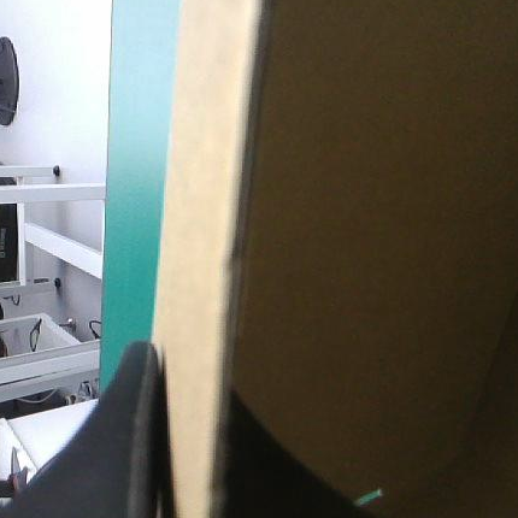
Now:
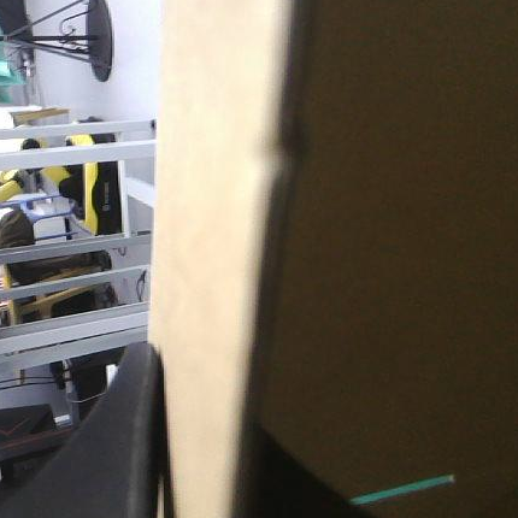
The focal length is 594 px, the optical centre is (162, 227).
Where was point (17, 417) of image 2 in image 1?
out of view
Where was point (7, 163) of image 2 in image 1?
out of view
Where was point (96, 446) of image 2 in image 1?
on the gripper
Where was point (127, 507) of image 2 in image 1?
on the gripper
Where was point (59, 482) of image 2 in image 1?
on the gripper
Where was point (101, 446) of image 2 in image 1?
on the gripper
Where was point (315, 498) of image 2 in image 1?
on the gripper
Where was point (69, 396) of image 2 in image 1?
out of view
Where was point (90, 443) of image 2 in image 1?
on the gripper
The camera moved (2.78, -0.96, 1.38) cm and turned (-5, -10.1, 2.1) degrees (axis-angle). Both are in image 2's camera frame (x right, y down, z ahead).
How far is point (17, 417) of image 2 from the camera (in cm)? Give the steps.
Match in image 1: out of view, so can't triangulate
Estimated depth ≈ 205.9 cm
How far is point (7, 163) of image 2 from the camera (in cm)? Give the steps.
Match in image 1: out of view, so can't triangulate
Estimated depth ≈ 175.8 cm
